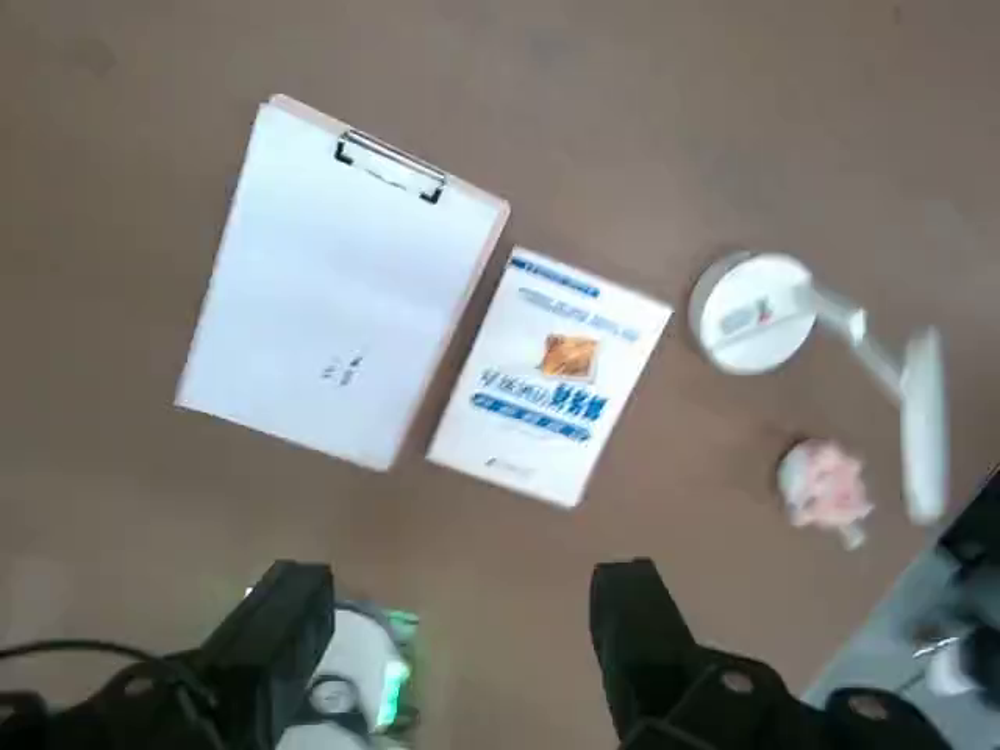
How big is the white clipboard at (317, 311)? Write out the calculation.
Physical span ≈ 30.9 cm
Edges: (264, 431), (390, 147)
Apparent span = √((390 - 264)² + (431 - 147)²) = 311 px
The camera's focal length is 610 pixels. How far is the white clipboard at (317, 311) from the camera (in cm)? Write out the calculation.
Distance from the camera = focal length · physical span / apparent span = 610 · 30.9 / 311 = 60.6 cm
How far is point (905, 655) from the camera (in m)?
1.928
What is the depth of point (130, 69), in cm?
48.3
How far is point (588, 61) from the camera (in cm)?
51.4
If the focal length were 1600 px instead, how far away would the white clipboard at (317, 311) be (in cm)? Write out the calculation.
Distance from the camera = focal length · physical span / apparent span = 1600 · 30.9 / 311 = 159.0 cm
